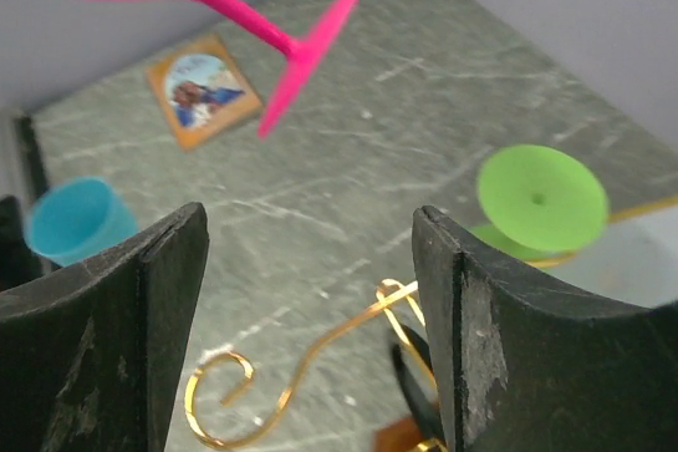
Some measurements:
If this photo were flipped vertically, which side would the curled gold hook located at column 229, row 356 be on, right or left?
left

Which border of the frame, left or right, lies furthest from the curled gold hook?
right

